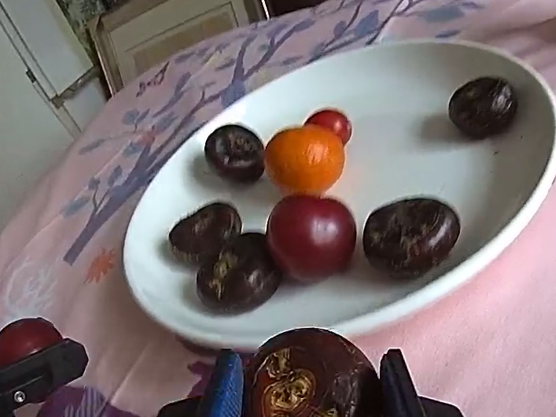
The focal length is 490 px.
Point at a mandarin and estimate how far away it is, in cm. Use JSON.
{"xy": [302, 157], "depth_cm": 25.6}
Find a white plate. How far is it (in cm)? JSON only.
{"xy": [394, 90], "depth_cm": 32.3}
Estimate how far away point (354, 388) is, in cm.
11.0
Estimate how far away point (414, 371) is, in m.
0.185
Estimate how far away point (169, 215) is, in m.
0.308
